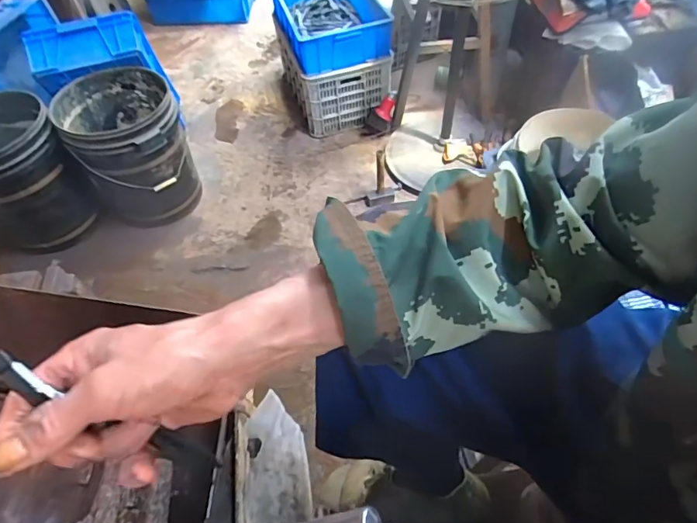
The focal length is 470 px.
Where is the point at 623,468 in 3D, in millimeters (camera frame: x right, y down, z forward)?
(195, 146, 329)

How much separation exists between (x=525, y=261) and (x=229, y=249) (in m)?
1.416

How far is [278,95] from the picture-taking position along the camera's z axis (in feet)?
7.465

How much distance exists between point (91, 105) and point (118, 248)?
50.0 centimetres

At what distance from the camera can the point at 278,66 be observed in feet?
7.925

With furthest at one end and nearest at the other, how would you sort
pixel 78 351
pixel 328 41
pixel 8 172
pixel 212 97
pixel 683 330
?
1. pixel 212 97
2. pixel 328 41
3. pixel 8 172
4. pixel 78 351
5. pixel 683 330

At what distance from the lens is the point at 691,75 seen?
148.2cm

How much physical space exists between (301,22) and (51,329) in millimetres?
1837

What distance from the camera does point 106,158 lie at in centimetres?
145.6

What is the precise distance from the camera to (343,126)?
2045 millimetres

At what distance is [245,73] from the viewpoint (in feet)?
8.053

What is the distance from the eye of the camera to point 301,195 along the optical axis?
1.842 meters

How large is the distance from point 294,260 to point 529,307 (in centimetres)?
133.3

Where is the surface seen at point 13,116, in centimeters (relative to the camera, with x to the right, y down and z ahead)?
(-114.0, -49.5, 161.6)

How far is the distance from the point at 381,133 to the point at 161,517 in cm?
182.7

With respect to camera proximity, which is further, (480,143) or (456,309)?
(480,143)

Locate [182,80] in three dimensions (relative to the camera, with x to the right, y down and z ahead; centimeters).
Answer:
(-83.7, -91.5, 238.3)

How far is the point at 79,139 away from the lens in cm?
141.2

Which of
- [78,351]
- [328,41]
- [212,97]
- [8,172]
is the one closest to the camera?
[78,351]

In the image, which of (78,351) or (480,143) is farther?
(480,143)

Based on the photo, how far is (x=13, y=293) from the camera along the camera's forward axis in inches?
15.90

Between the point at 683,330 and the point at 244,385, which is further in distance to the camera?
the point at 244,385

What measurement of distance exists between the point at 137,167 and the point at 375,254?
143.0 cm
